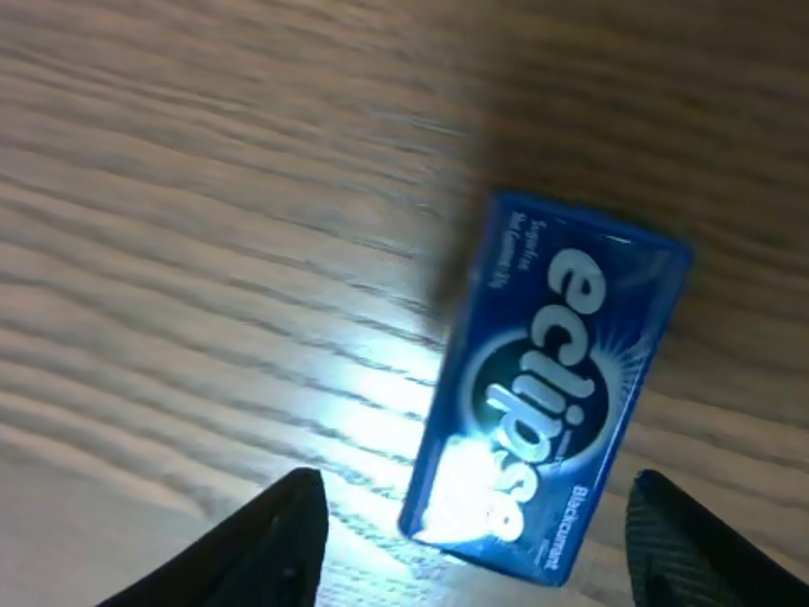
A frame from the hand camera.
What's the move from fingertips to the small blue gum pack at pixel <551, 388>, per gripper axis? To get to the small blue gum pack at pixel <551, 388>: 1.6 cm to the right, 1.1 cm up and 1.7 cm forward.
